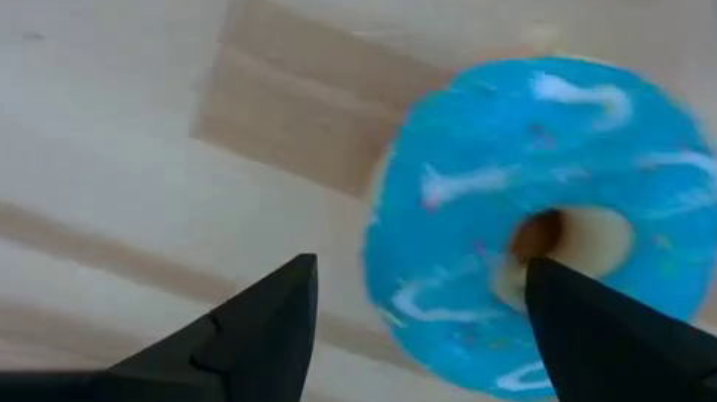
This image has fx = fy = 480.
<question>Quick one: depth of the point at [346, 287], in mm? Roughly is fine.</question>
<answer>134 millimetres</answer>
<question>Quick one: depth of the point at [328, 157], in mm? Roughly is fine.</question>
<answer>124 millimetres</answer>
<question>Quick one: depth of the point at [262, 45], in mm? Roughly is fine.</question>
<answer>116 millimetres</answer>
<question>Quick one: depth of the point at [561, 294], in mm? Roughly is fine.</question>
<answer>87 millimetres</answer>
